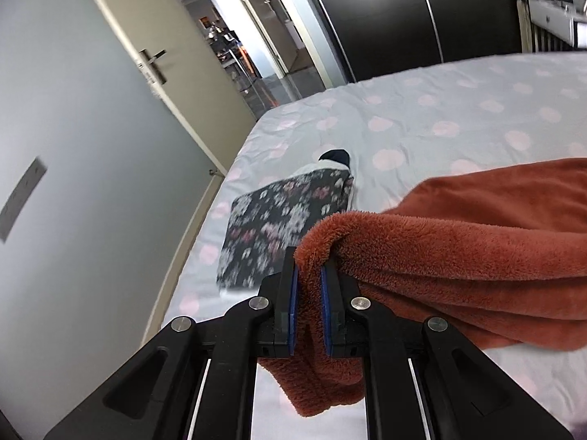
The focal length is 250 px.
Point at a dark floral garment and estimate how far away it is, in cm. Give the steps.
Location: (269, 218)
Endpoints: (218, 270), (330, 168)
Span in pixels = √((330 − 218)² + (270 − 168)²) = 151 px
Actual span ≈ 30.1 cm
Distance from the camera = focal length × actual span / span in pixels = 250 × 30.1 / 151 = 49.8 cm
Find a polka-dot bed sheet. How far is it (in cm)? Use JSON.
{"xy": [451, 118], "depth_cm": 55.5}
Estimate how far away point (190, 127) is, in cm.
140.8
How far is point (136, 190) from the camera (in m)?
1.115
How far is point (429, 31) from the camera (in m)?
1.367
